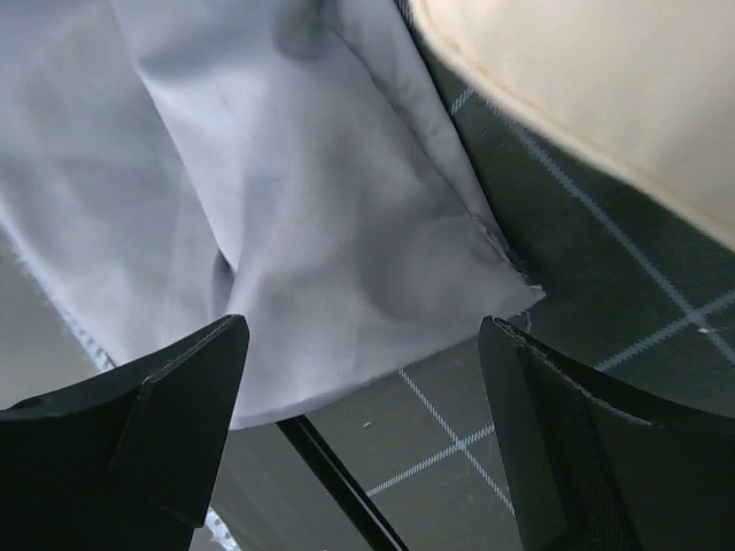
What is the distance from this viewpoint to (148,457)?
86 millimetres

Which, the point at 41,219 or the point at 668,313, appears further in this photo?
the point at 41,219

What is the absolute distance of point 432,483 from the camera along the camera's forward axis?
219mm

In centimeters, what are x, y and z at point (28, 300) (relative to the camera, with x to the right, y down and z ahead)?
(-29.9, 2.2, 39.0)

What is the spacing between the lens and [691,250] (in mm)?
142

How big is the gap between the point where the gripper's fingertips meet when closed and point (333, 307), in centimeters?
3.5

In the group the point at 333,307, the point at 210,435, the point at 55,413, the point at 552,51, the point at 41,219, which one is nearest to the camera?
the point at 55,413

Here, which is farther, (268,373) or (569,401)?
(268,373)

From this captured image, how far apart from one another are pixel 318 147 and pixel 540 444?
122 millimetres

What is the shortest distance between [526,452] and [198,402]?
81mm

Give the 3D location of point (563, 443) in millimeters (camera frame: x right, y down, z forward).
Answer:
(38, 33, 88)

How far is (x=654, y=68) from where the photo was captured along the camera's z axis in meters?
0.132

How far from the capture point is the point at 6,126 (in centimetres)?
22.1

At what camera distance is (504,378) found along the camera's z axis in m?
0.127

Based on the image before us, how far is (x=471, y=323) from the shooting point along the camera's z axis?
0.178 metres

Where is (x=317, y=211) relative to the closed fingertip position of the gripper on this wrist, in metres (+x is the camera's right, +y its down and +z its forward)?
(-0.017, -0.042, 0.021)

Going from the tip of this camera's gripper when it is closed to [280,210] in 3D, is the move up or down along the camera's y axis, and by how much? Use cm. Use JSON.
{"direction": "up", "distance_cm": 4.3}

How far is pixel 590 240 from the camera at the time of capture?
0.513 feet

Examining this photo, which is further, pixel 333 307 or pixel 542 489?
pixel 333 307

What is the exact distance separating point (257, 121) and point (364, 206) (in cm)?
5.2

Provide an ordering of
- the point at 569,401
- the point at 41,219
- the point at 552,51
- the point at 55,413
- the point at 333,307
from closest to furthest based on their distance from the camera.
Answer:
the point at 55,413, the point at 569,401, the point at 552,51, the point at 333,307, the point at 41,219

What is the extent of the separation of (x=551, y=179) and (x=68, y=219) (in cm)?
23.2

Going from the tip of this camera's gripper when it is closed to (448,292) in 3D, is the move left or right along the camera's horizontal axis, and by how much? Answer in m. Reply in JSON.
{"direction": "right", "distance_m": 0.034}

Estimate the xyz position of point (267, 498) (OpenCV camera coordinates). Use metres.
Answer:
(-0.065, 0.142, 0.284)

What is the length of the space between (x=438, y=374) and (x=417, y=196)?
3.19 inches

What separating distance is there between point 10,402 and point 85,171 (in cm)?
30.9

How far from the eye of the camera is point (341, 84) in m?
0.167
